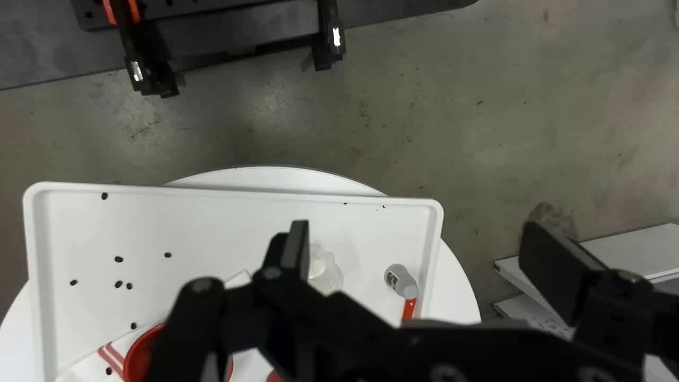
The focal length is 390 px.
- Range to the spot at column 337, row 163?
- 1.65 meters
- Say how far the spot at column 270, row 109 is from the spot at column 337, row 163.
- 0.35 meters
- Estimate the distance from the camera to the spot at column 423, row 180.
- 1.75 meters
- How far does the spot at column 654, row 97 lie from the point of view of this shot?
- 1.91 meters
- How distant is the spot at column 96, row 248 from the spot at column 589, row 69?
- 2.05 meters
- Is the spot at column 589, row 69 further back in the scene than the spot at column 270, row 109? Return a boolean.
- True
